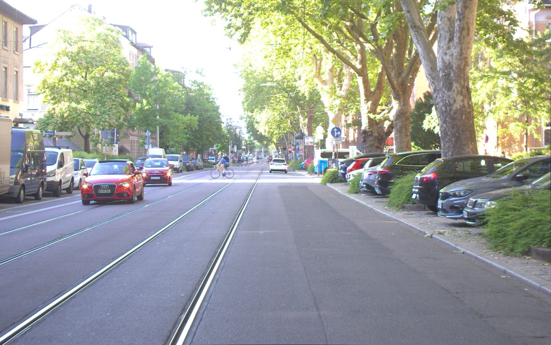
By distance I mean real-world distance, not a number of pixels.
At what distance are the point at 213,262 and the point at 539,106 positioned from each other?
48099 mm

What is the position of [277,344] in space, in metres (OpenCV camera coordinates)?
(0.03, 1.42, 8.02)

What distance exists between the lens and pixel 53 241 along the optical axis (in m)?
17.7

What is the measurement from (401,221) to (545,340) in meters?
15.3

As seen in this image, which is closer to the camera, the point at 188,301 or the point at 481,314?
the point at 481,314

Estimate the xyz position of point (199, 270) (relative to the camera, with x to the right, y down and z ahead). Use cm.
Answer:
(-98, 132, 1296)

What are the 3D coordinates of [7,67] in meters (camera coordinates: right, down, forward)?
(-15.13, -5.74, 55.83)

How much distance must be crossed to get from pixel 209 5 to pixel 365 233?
27216 millimetres

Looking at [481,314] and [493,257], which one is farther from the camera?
[493,257]

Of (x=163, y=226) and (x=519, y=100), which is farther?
(x=519, y=100)

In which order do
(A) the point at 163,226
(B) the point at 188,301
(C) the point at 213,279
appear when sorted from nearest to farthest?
(B) the point at 188,301, (C) the point at 213,279, (A) the point at 163,226

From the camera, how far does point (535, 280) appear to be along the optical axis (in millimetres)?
12074

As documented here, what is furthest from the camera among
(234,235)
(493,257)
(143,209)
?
(143,209)

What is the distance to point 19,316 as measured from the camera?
30.9ft

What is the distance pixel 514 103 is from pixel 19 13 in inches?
1220

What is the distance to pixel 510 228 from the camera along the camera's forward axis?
50.4ft

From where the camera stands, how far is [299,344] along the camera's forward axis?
312 inches

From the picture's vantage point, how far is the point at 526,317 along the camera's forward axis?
31.5ft

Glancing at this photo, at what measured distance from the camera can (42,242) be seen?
17.4 meters

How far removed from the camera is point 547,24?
70385 millimetres

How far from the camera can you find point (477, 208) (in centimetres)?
1821

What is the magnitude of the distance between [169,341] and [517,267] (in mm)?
6672

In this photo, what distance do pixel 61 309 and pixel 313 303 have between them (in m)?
2.58
